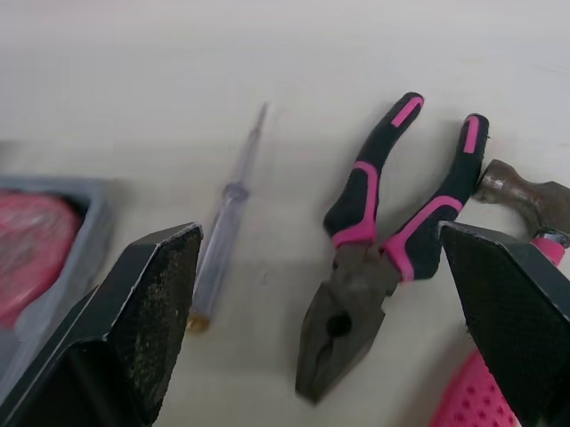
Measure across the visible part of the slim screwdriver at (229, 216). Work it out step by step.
True size: about 1.3 cm
Opposite edges: (216, 213), (241, 220)
Size in pixels = sqrt((241 - 216)^2 + (220 - 213)^2) = 26 px
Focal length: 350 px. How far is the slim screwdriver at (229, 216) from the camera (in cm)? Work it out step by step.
Distance = focal length * true size / size in pixels = 350 * 1.3 / 26 = 17.5 cm
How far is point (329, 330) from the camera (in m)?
0.125
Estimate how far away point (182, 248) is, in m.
0.084
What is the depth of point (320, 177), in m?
0.182
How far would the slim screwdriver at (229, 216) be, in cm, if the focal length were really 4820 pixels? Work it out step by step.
Distance = focal length * true size / size in pixels = 4820 * 1.3 / 26 = 241.0 cm
